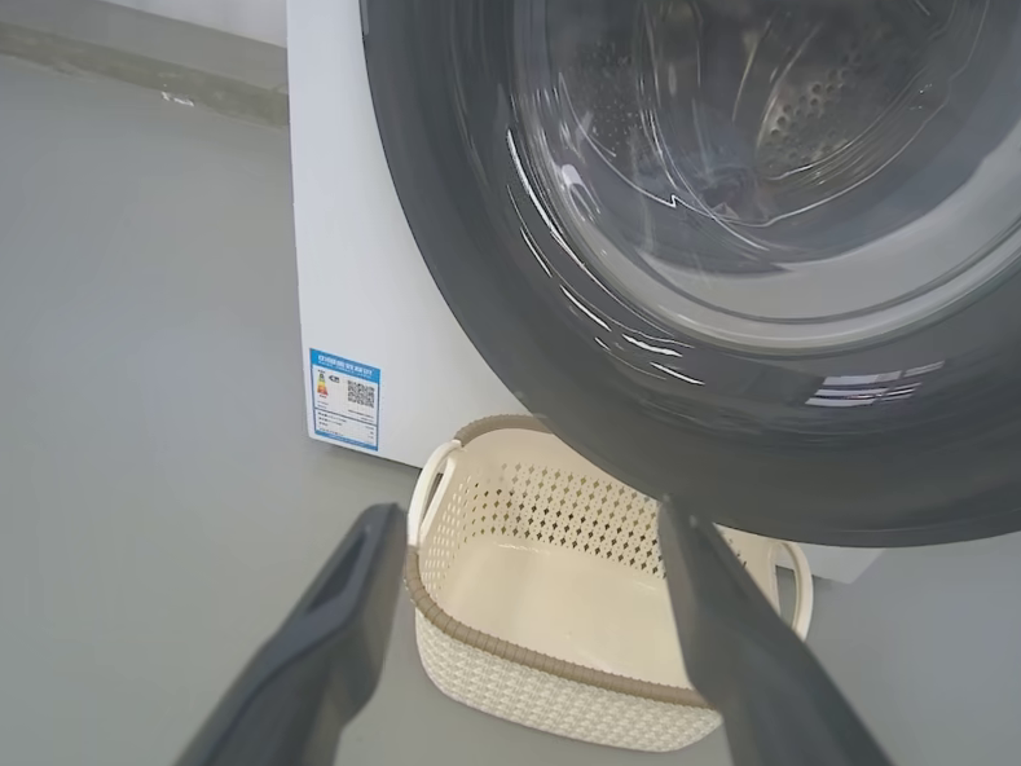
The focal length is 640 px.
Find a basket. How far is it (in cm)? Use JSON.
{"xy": [535, 577], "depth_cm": 58.7}
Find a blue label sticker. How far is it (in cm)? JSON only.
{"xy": [346, 383], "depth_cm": 56.8}
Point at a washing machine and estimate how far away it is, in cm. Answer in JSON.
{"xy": [887, 230], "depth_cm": 42.0}
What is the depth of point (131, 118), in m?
1.045
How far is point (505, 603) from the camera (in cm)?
55.9
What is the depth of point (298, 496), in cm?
59.5
